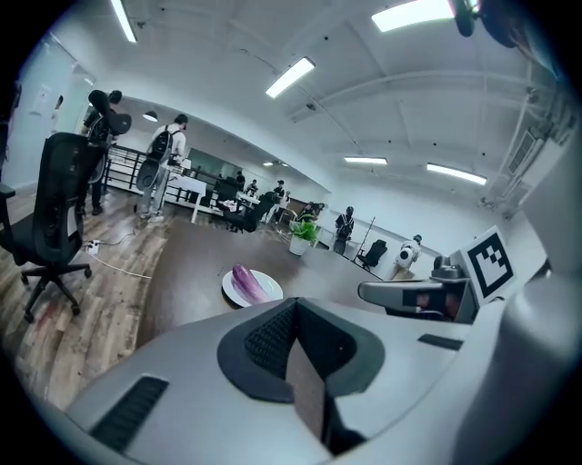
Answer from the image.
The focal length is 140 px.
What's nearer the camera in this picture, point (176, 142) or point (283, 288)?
point (283, 288)
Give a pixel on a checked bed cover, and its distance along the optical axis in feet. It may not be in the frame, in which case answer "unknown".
unknown
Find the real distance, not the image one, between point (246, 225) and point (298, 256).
5.8 feet
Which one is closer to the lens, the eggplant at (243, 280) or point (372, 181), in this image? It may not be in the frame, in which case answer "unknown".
the eggplant at (243, 280)
